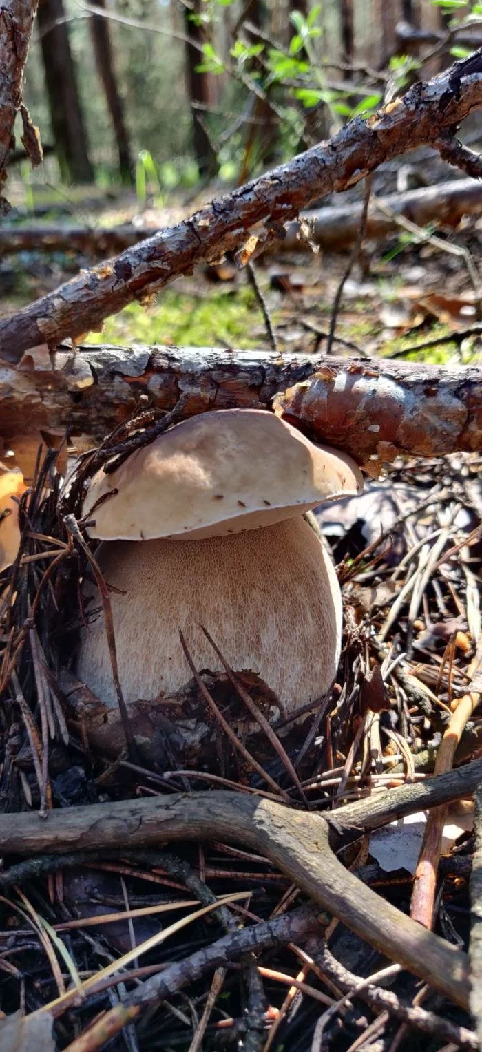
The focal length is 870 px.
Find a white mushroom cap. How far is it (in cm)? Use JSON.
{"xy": [218, 479], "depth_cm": 25.6}
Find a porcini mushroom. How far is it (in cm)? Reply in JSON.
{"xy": [217, 559], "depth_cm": 30.4}
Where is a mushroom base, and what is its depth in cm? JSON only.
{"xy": [222, 597], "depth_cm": 29.9}
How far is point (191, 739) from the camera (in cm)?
28.4
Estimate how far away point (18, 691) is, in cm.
29.6
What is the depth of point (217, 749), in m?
0.285
